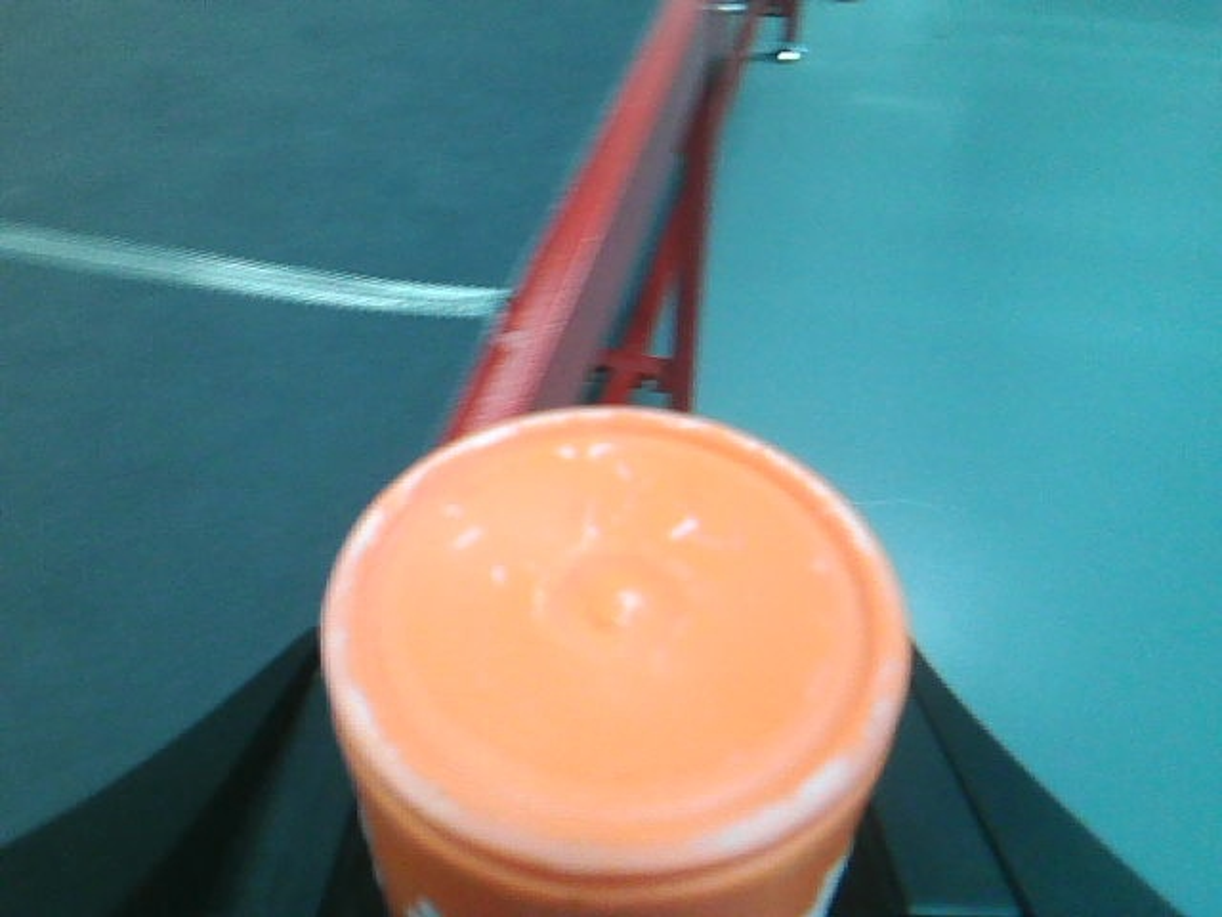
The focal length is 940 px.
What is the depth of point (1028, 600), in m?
1.513
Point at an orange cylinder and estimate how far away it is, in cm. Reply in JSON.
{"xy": [611, 631], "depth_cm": 8.5}
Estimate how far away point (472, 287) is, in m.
0.589
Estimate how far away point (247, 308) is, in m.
0.583
